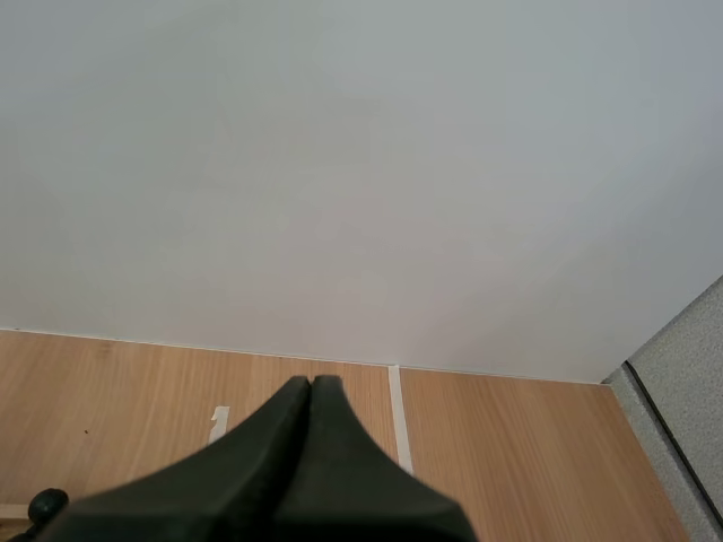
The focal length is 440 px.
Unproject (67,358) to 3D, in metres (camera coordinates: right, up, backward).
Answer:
(-0.263, -0.074, -0.383)

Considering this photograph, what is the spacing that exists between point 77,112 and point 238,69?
10.1cm

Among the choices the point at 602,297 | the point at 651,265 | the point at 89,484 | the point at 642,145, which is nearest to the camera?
the point at 642,145

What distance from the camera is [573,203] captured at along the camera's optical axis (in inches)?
12.66

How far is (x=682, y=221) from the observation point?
0.34 meters

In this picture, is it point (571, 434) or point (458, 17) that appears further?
point (571, 434)

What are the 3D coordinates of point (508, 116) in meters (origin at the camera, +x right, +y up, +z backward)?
(0.090, 0.098, -0.270)

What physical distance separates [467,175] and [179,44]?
0.19 m

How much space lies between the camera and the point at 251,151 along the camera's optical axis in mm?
278

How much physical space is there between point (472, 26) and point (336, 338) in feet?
0.94

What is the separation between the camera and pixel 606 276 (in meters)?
0.38

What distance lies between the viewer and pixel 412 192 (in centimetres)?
30.6

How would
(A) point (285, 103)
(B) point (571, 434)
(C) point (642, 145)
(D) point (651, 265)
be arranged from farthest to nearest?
(B) point (571, 434), (D) point (651, 265), (C) point (642, 145), (A) point (285, 103)

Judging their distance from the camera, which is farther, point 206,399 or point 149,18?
point 206,399

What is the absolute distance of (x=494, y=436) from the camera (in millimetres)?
430

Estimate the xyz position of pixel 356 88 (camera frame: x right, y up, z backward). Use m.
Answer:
(-0.005, 0.108, -0.253)

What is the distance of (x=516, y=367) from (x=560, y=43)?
33.6 centimetres

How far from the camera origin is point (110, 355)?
39.5 centimetres

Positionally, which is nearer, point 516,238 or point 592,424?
point 516,238

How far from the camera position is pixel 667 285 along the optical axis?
39.3 cm

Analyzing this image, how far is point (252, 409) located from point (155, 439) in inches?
3.18

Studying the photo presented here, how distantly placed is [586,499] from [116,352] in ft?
1.50

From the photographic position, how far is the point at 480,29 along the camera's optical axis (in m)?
0.23
